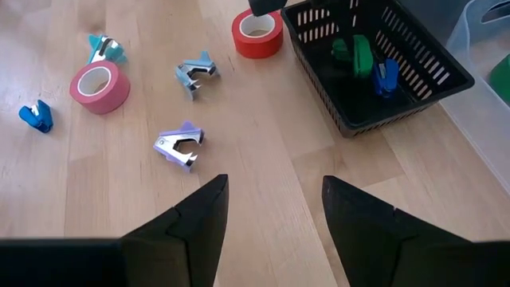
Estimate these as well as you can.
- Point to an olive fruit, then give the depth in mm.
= not found
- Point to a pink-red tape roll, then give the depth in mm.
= column 100, row 86, 316 mm
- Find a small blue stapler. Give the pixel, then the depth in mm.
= column 37, row 115, 302 mm
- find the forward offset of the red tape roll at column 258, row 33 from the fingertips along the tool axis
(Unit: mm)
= 259
